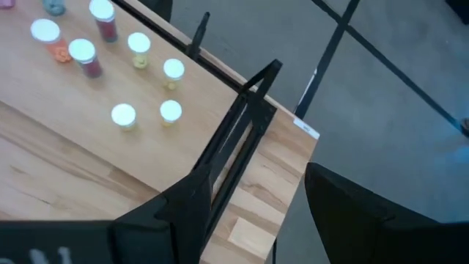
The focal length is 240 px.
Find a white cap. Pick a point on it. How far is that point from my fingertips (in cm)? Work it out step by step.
Where the fingertips would meet: pixel (260, 173), depth ~ 10.9 cm
White cap: pixel (45, 28), depth ~ 25.8 cm
Ahead = object depth - fingertip depth = 25.8 - 10.9 = 14.9 cm
Right of the fingertips ~ -22.2 cm
Down from the fingertips ~ -13.3 cm
Straight-line distance = sqrt(ahead**2 + right**2 + down**2) = sqrt(14.9**2 + (-22.2)**2 + (-13.3)**2) = 29.9 cm
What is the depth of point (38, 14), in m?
0.312
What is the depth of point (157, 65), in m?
0.356
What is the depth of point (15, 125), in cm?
32.3
